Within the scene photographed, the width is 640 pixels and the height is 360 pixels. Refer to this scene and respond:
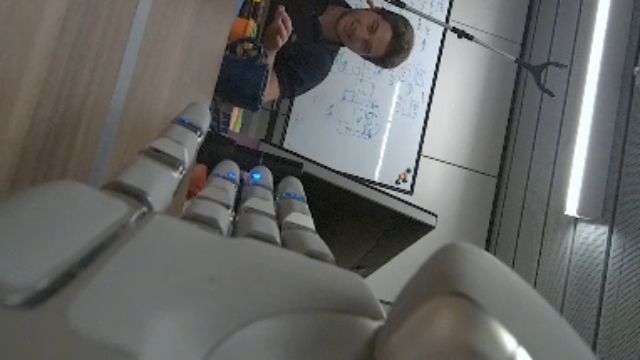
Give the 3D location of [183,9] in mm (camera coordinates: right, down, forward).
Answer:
(-116, -136, 315)

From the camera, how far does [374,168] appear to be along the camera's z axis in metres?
2.019

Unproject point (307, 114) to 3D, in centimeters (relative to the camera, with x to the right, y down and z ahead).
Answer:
(-6.3, -32.5, 195.3)

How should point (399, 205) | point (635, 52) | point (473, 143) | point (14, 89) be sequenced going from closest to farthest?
point (14, 89)
point (399, 205)
point (635, 52)
point (473, 143)

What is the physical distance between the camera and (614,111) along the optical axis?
1.620m

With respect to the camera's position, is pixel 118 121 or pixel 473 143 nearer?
pixel 118 121

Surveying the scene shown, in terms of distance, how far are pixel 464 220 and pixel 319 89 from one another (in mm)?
1212

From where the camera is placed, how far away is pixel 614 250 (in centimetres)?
152.0

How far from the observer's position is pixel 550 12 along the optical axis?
2208 millimetres

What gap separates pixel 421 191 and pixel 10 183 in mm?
2281

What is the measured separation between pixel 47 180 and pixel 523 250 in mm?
2255

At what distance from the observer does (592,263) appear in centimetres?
160.2

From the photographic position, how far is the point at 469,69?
2.331 meters

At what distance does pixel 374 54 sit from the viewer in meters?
1.291

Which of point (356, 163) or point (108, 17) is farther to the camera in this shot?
point (356, 163)

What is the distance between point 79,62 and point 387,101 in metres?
1.927

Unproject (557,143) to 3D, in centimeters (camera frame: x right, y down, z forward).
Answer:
(128.8, -18.7, 194.8)

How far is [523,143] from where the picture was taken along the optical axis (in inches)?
86.62

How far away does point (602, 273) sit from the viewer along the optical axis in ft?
5.086

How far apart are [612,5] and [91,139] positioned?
86.27 inches

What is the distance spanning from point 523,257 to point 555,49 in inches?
45.08

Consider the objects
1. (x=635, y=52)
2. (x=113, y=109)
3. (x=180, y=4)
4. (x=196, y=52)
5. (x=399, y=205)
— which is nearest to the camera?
(x=113, y=109)

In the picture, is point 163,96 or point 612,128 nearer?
point 163,96
